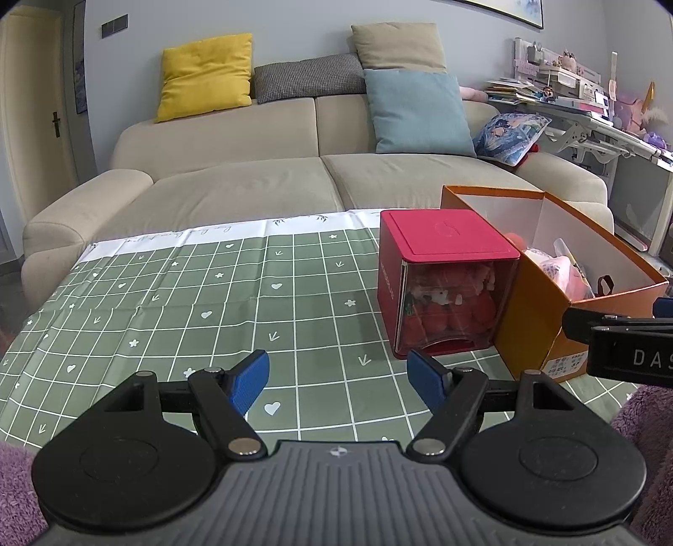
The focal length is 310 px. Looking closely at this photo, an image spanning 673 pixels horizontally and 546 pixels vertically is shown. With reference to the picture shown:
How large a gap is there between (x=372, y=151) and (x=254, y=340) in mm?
1093

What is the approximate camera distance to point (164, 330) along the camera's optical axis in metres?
0.35

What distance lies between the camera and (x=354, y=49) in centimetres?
118.8

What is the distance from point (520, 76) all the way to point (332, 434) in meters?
1.93

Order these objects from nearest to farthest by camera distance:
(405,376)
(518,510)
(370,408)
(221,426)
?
1. (518,510)
2. (221,426)
3. (370,408)
4. (405,376)

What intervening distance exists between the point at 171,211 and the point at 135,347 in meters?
0.51

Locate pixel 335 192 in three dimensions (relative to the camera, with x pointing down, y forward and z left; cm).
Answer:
(-23.0, 80.1, 0.8)

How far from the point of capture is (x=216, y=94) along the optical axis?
1067 millimetres

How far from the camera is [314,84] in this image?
114.2cm

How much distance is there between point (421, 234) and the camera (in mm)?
288

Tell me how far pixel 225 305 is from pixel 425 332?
0.25 meters

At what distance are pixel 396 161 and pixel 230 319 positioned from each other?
2.606ft

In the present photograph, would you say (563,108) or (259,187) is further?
(563,108)

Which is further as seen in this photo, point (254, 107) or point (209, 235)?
point (254, 107)

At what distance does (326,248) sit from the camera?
514 mm

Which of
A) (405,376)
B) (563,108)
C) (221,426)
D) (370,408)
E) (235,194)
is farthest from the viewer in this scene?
(563,108)

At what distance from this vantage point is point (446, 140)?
1.11m

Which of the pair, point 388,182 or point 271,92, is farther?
point 271,92

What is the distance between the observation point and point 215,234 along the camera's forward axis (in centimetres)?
58.0

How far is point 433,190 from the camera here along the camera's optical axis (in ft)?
2.52

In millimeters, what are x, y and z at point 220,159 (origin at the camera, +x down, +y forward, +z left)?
(-497, 1154, 483)

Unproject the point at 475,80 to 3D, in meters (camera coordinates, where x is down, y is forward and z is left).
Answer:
(-1.072, 1.309, -0.727)

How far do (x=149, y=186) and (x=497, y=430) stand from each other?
4.495ft
